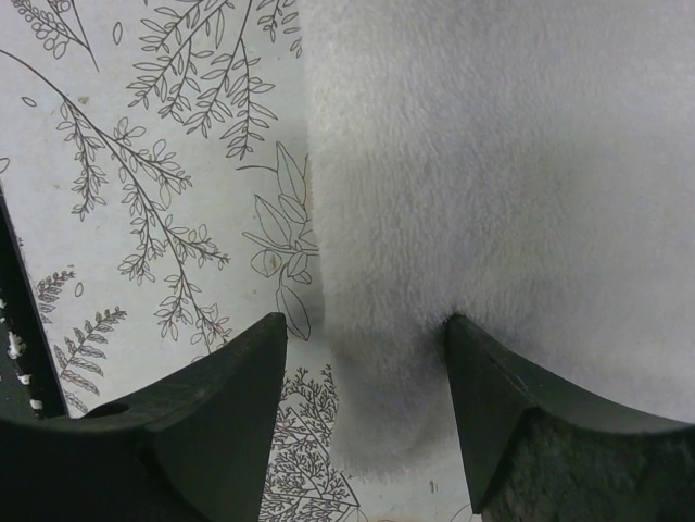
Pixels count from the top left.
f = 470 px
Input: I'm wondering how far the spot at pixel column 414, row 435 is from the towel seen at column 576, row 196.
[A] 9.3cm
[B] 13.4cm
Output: [A]
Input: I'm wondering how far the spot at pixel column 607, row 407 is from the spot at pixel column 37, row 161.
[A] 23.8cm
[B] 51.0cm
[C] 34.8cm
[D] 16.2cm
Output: [D]
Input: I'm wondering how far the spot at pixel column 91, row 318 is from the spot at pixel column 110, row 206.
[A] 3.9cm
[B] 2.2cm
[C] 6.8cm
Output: [A]
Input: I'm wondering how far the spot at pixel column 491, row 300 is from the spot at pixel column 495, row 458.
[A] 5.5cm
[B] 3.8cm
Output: [A]
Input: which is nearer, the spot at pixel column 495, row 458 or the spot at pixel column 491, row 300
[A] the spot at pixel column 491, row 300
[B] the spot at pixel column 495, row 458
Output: [B]
